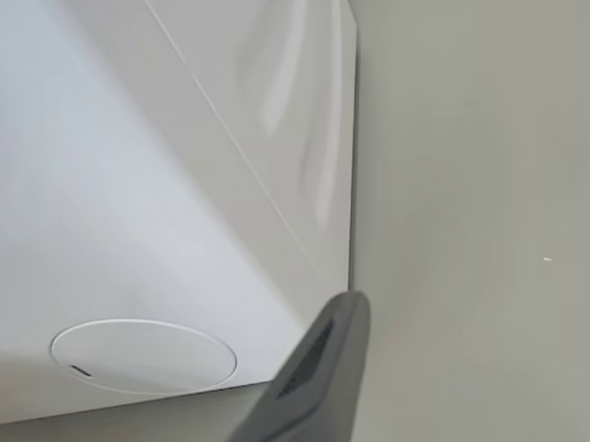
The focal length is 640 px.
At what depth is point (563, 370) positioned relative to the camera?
386mm

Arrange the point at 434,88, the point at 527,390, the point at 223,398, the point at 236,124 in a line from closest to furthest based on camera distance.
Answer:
the point at 236,124 → the point at 527,390 → the point at 223,398 → the point at 434,88

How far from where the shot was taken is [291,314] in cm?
38.9

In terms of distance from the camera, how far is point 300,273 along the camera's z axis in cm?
40.0

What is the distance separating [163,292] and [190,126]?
4.24 inches

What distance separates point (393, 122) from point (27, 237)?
34.1cm

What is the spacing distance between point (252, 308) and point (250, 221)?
61 millimetres

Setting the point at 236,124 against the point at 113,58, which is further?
the point at 236,124

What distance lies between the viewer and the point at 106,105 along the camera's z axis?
26.5cm

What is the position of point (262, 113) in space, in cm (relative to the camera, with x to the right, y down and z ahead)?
(-1.7, -6.3, 38.4)

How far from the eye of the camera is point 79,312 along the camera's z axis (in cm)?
39.4

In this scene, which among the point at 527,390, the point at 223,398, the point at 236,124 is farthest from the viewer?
the point at 223,398

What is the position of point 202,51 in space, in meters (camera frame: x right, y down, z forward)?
(-0.042, -0.082, 0.324)

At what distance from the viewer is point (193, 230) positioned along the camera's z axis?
0.326m

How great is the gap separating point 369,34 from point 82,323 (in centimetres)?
42.6

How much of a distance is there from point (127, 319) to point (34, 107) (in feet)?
0.532

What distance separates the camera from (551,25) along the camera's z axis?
0.582 meters

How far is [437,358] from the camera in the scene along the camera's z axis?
431mm

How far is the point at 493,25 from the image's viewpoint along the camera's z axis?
61.3cm

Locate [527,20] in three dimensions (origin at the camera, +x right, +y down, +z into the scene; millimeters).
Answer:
(231, -205, 600)

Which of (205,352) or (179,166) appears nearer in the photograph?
(179,166)

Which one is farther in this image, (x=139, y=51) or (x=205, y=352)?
(x=205, y=352)

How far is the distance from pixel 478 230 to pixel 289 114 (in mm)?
171
